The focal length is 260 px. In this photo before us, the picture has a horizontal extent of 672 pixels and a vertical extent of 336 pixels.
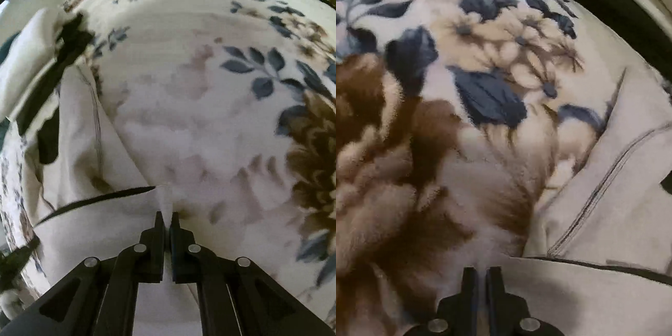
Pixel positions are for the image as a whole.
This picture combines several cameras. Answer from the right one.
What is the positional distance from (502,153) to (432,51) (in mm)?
72

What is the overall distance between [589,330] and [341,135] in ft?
0.579

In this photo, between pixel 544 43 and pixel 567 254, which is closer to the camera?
pixel 567 254

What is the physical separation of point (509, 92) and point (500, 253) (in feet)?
0.303

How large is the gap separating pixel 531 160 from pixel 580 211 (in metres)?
0.045

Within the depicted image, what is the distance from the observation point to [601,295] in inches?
5.58

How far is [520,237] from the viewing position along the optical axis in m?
0.134

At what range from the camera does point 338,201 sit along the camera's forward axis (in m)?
0.096

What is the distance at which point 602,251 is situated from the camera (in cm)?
15.7

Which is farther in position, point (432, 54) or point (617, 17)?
point (617, 17)

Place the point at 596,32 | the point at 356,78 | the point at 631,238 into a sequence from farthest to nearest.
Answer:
the point at 596,32 > the point at 631,238 > the point at 356,78

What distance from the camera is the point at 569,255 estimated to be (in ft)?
0.469

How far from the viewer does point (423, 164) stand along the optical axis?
12.0 centimetres

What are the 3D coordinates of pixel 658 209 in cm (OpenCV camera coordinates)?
(14.2, 3.2, 20.4)

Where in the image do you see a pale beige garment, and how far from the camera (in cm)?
(624, 299), 15.0 cm

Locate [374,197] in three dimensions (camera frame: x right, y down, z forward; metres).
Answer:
(-0.057, 0.012, 0.104)

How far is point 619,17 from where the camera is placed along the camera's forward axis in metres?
0.228

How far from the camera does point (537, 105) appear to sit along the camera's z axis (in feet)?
0.521
